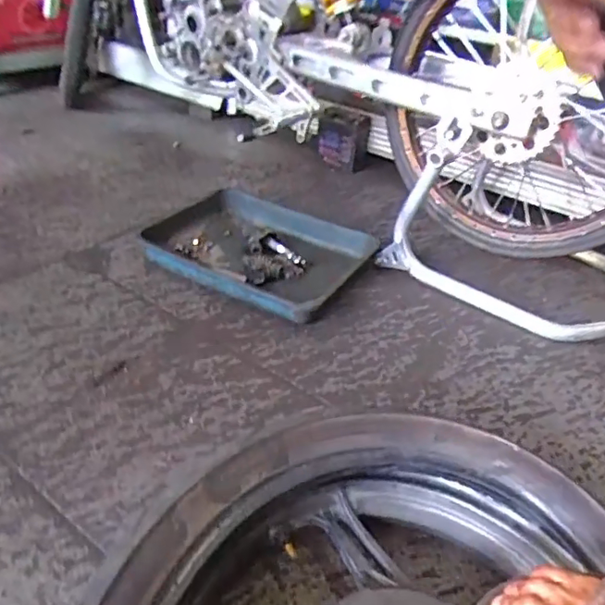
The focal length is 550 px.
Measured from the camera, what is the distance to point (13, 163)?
1215mm

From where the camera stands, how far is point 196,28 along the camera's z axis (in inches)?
47.16

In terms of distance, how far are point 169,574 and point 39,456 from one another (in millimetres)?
277

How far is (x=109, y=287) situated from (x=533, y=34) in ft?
2.987

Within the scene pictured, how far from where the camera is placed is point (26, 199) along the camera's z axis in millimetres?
1119

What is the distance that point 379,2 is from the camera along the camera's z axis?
1.128m

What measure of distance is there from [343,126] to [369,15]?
0.784 feet

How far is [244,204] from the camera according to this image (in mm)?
1044

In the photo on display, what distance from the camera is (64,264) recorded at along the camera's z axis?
2.936 feet

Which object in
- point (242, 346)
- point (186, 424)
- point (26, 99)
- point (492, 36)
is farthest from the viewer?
point (26, 99)

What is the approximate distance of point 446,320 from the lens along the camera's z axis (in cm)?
85.3

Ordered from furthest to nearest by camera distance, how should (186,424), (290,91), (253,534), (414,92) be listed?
(290,91), (414,92), (186,424), (253,534)

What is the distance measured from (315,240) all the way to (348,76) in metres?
0.285

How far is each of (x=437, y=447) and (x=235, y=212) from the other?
0.667 metres

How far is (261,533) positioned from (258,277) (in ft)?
1.479

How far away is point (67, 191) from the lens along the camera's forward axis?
1209 mm

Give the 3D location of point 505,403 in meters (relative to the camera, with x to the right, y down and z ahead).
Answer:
(0.267, 0.133, 0.718)

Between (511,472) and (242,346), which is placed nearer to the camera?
(511,472)

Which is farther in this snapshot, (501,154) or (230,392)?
(501,154)

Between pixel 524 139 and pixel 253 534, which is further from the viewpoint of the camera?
pixel 524 139

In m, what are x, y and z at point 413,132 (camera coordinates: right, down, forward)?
(0.203, -0.312, 1.001)

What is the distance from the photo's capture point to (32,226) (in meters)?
0.966

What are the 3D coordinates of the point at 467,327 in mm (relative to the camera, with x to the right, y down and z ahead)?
(255, 38, 843)
